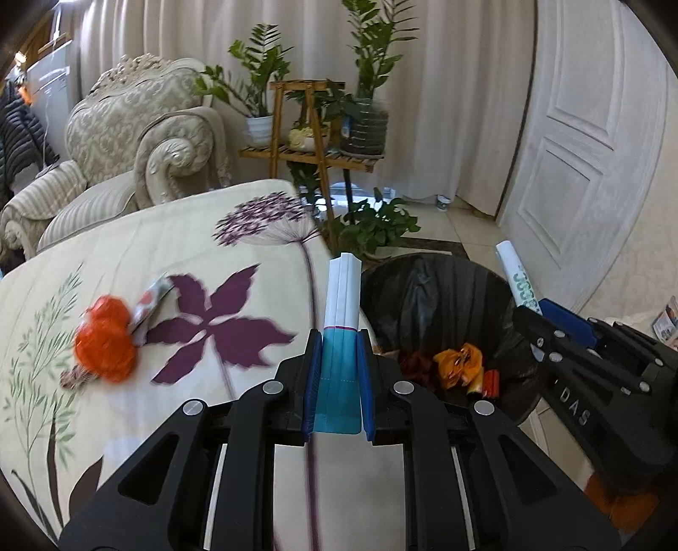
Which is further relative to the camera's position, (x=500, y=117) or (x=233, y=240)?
(x=500, y=117)

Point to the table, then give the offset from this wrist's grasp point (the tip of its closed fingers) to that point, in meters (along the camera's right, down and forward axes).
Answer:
[140,237], offset (-0.261, -0.083, 0.136)

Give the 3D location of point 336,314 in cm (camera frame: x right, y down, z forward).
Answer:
(-0.2, 1.9, 12.3)

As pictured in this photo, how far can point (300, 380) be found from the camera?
8.2 cm

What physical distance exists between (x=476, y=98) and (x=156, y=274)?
66.03 inches

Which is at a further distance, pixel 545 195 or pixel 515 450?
pixel 545 195

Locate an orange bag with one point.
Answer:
[106,343]

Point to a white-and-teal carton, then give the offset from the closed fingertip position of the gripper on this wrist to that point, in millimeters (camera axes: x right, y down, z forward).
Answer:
[342,313], offset (1, -16, -7)

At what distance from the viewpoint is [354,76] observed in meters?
1.13

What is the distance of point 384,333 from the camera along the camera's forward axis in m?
0.35

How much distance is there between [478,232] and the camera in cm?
147.6

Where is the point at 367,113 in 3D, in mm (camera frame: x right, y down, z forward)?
(90, -527, 741)

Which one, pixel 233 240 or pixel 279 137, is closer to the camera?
pixel 233 240

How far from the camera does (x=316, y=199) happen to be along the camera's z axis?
105.9cm

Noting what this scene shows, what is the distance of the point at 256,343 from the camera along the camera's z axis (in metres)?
0.17

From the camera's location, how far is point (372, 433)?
63 millimetres

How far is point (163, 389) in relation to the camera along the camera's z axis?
137 millimetres

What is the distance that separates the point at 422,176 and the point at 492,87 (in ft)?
2.50

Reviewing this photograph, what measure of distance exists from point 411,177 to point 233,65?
1.18 m

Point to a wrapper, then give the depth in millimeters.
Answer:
(148,299), 173 millimeters

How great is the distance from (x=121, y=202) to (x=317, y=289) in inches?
37.75
